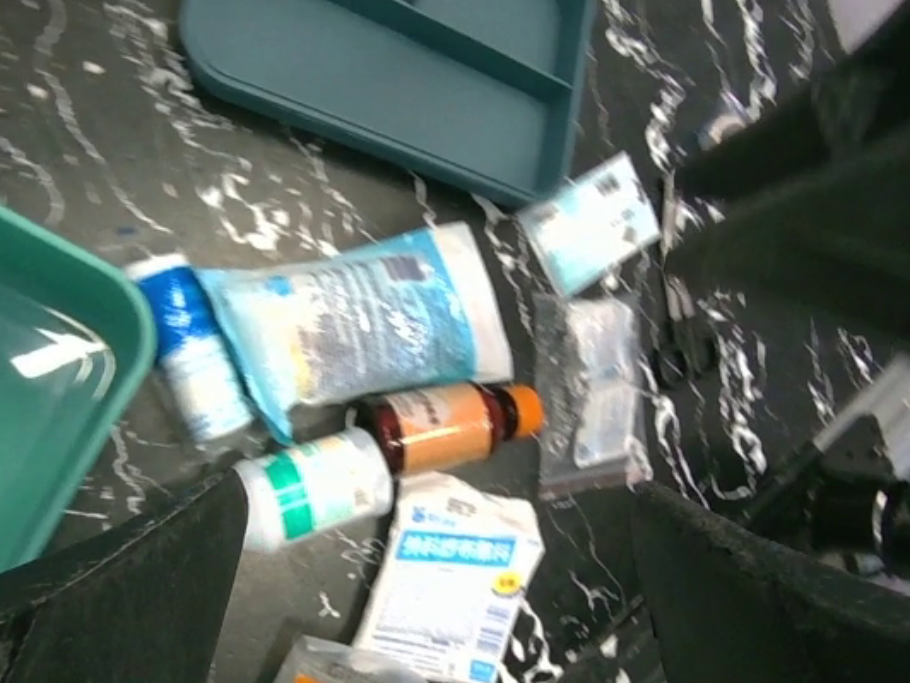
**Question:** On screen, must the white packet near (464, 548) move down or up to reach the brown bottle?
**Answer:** Up.

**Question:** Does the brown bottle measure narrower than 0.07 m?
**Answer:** Yes.

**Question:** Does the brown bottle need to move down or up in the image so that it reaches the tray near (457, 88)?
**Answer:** Up.

